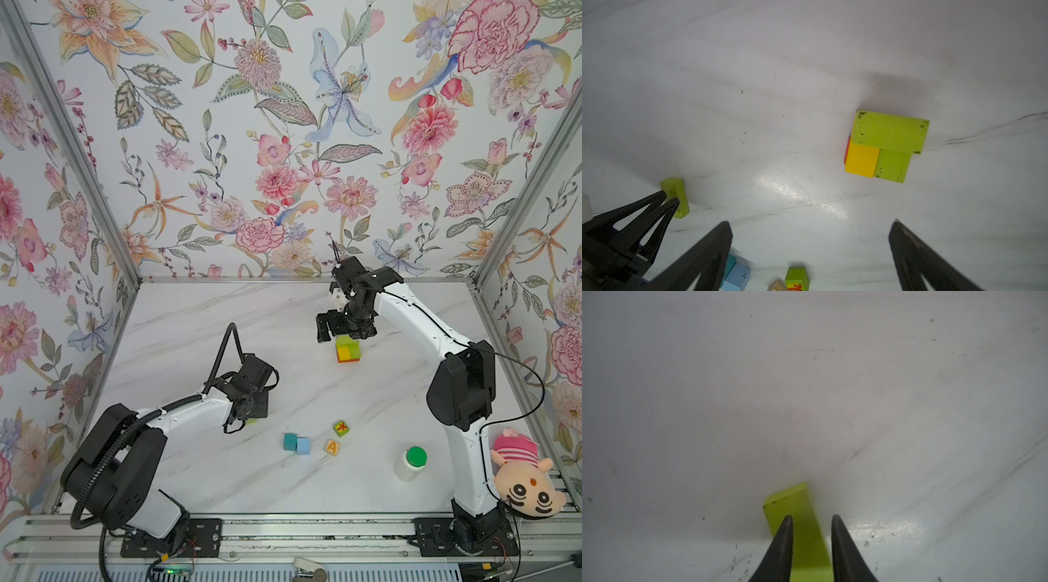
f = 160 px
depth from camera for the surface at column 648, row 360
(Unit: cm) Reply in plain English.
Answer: Somewhere near 11.4 cm.
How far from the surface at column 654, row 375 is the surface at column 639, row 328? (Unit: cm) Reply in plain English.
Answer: It's about 3.2 cm.
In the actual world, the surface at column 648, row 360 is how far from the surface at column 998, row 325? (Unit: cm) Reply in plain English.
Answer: Approximately 25.2 cm.
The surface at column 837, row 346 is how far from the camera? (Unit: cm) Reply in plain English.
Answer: Roughly 11.7 cm from the viewpoint.
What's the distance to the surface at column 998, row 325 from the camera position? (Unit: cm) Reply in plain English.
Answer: The depth is 11.9 cm.
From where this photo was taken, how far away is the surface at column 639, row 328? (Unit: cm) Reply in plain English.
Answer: Looks like 11.4 cm.
